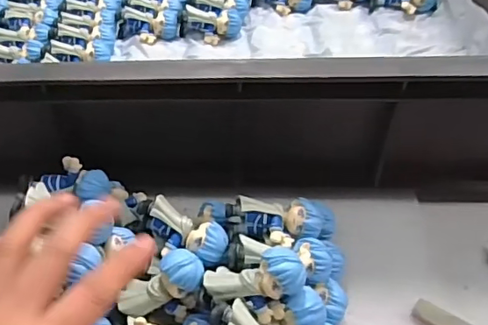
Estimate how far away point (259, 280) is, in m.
0.285
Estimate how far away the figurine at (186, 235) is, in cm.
33.6
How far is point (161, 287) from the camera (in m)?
0.310
